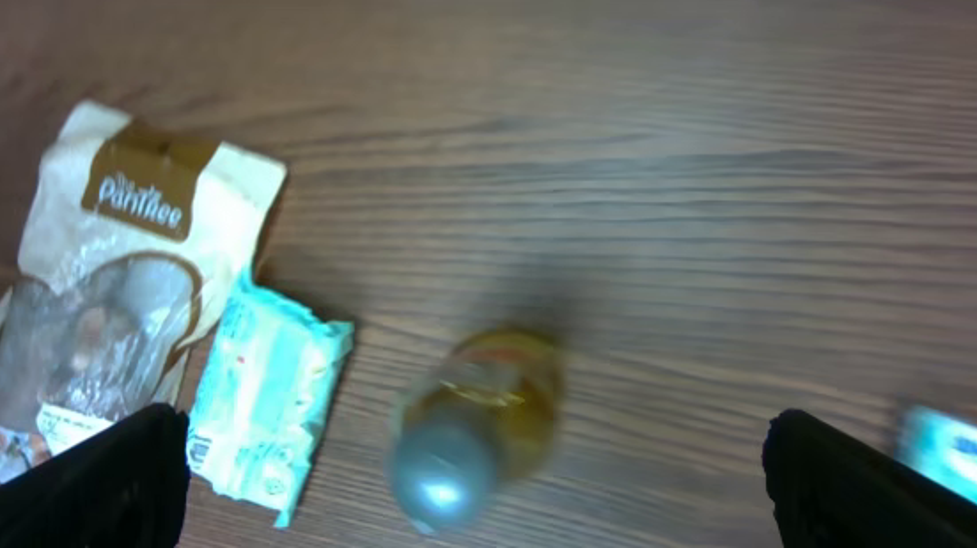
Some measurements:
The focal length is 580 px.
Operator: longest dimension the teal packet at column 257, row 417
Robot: about 114 millimetres
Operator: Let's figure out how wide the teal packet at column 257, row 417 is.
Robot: about 72 millimetres
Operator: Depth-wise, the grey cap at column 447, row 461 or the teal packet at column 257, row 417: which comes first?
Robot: the grey cap
